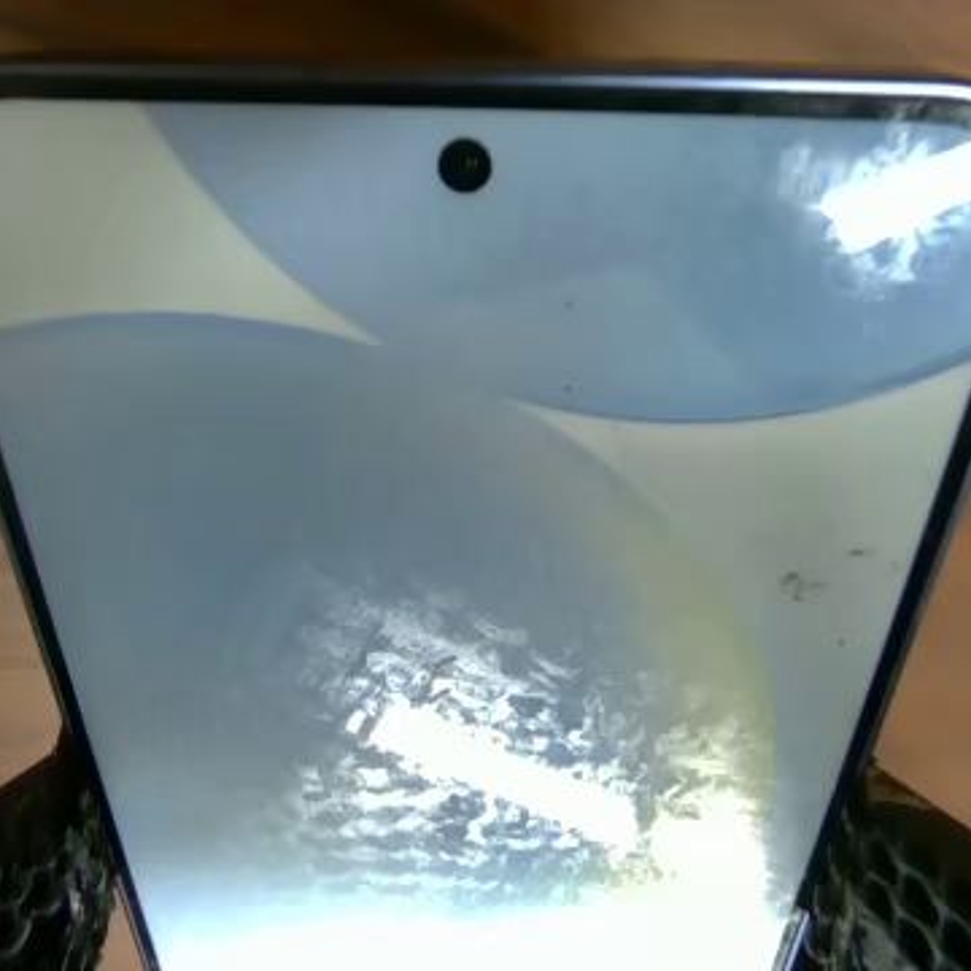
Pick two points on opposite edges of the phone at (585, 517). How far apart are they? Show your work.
Actual size: about 7.4 cm
Edge pixels: (1, 517), (953, 517)
Apparent size = 953 - 1 = 952 px
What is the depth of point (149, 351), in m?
0.061
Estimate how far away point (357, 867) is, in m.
0.088
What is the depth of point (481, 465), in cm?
6.5
